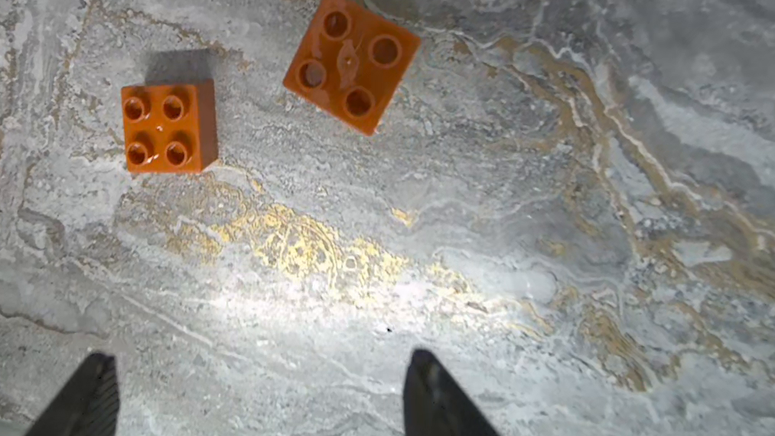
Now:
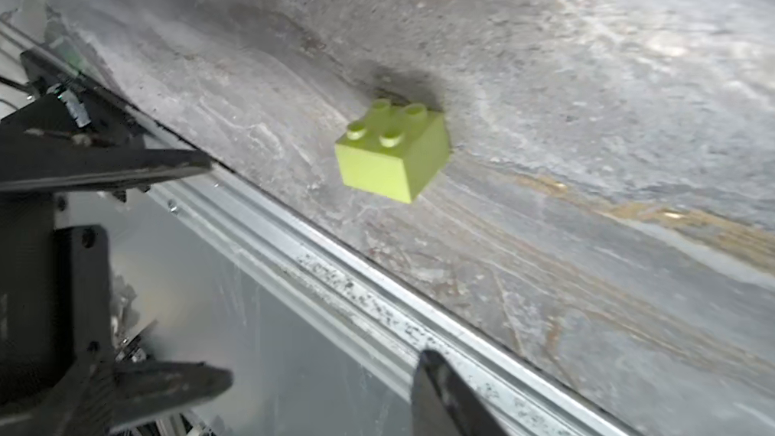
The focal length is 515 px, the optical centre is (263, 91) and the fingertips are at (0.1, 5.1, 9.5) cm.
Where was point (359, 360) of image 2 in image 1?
out of view
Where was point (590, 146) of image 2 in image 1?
[224, 430]
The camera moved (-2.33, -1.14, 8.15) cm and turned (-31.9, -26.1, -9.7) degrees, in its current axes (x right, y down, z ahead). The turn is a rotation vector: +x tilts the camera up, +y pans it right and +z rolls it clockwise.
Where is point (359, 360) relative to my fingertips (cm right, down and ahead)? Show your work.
Same point in image 1: out of view, so can't triangulate
Estimated depth: about 32.5 cm
Right of the camera: about 6.1 cm
Down from the camera: about 15.9 cm
From the fingertips = (right, down, depth) - fingertips = (6.1, 15.9, 32.5) - (0.1, 5.1, 9.5) = (6.0, 10.8, 23.0) cm
Between the fingers? no
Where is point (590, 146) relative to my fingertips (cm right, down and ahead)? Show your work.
Same point in image 1: (224, 430)
Lens distortion: small
With the camera's turn undone = (224, 430) rotated by (31.9, 26.1, 9.7) degrees = (431, 118)
Disparity in x = 431 - 590 = -159 px
Pixels from centre = 431 - 263 = 168 px
Depth = (focal length * move right - pixels from centre * move ahead) / disparity = (515 * (-2.33) - 168 * 8.15) / (-159) = (-1199.95 - 1369.2) / (-159) = -2569.15 / (-159) = 16.2 cm
Right of the camera = (x - centre x) * depth / focal length = (590 - 263) * 16.2 / 515 = 10.3 cm
Down from the camera = (y - centre y) * depth / focal length = (146 - 91) * 16.2 / 515 = 1.7 cm
From the fingertips = (right, down, depth) - fingertips = (10.3, 1.7, 16.2) - (0.1, 5.1, 9.5) = (10.2, -3.4, 6.7) cm
Between the fingers? no
